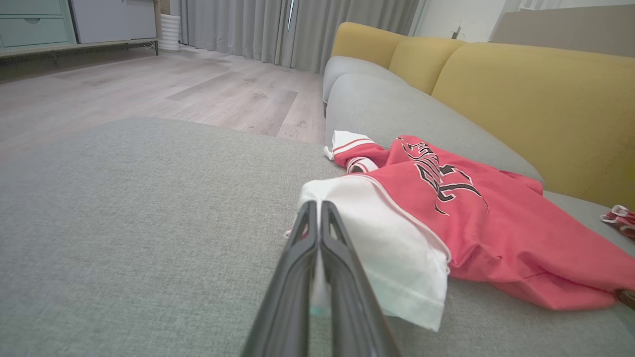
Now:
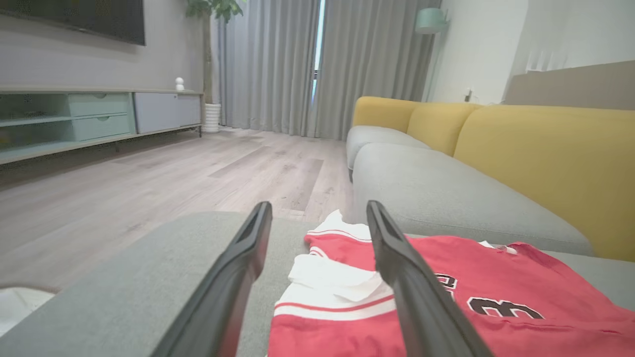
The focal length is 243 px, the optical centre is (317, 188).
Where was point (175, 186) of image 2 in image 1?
[126, 107]
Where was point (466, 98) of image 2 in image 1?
[454, 35]
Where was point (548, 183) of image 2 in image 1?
[516, 124]
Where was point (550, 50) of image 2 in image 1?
out of view
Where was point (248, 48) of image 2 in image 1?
out of view
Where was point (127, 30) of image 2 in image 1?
out of view
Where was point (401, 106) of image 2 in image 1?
[386, 38]
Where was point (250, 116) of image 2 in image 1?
[216, 35]
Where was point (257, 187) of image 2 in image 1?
[222, 114]
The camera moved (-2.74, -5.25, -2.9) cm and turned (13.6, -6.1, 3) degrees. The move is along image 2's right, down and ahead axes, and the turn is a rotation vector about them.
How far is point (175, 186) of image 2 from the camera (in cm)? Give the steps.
In image 1: (126, 107)
Lens distortion: small
Without the rotation = (126, 107) rotated by (-13.6, 6.1, -3) degrees = (169, 179)
Parallax in y = 179 - 186 = -7 px, too small to triangulate
Depth ≈ 142.4 cm
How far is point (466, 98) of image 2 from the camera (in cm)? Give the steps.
In image 1: (454, 35)
Lens distortion: small
Without the rotation = (454, 35) rotated by (-13.6, 6.1, -3) degrees = (465, 93)
Parallax in y = 93 - 98 = -5 px, too small to triangulate
Depth ≈ 210.8 cm
